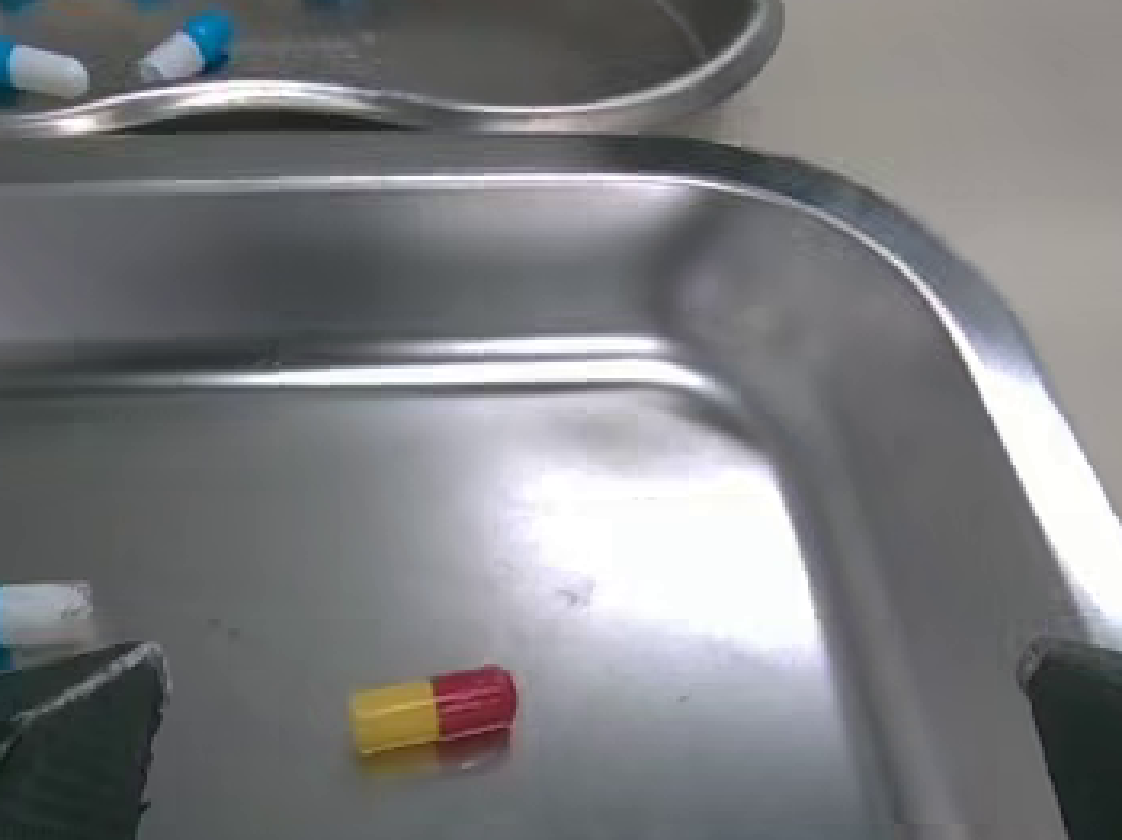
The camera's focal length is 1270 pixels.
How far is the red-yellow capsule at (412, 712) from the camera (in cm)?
14.5
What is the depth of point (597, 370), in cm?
18.9
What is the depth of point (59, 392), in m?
0.182
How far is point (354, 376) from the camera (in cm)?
18.6
